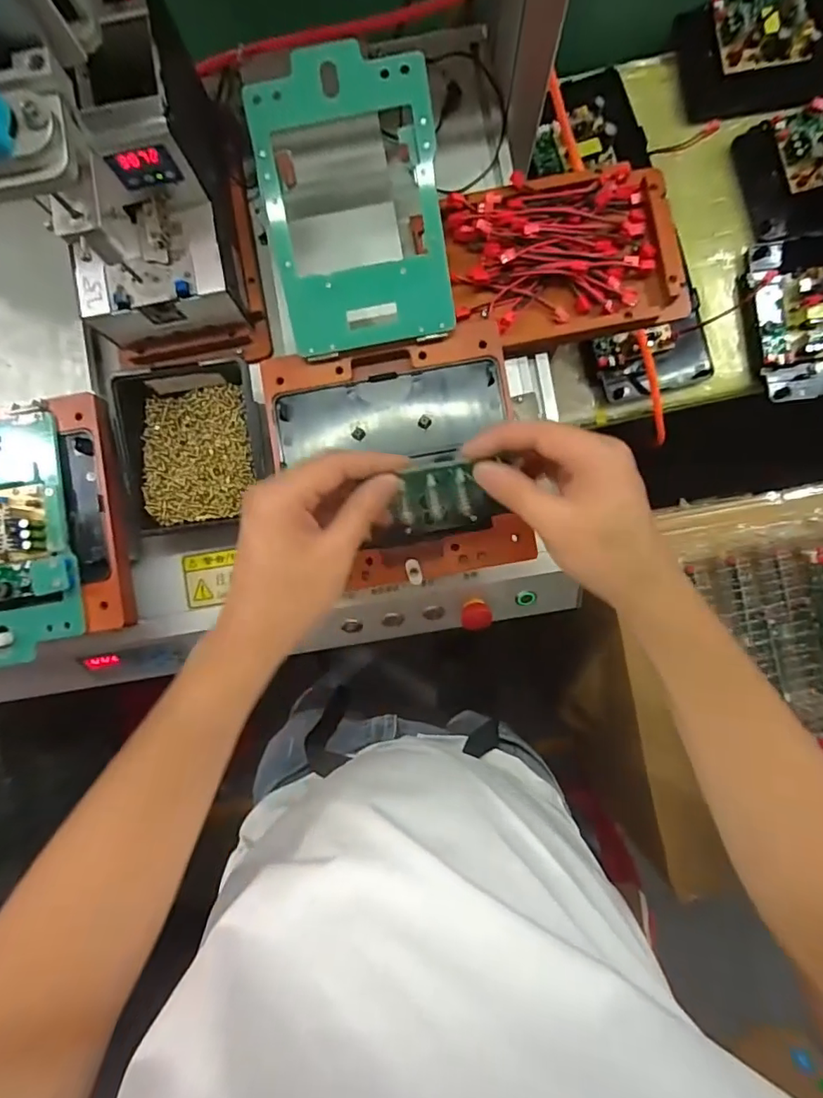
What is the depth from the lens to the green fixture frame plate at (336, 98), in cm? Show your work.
Edges: (330, 42), (385, 345)
Real size across the line of sight: about 23.3 cm
Size in the image = sqrt((385 - 330)^2 + (345 - 42)^2) = 308 px
Focal length: about 530 px
Depth = focal length * real size / size in the image = 530 * 23.3 / 308 = 40.1 cm
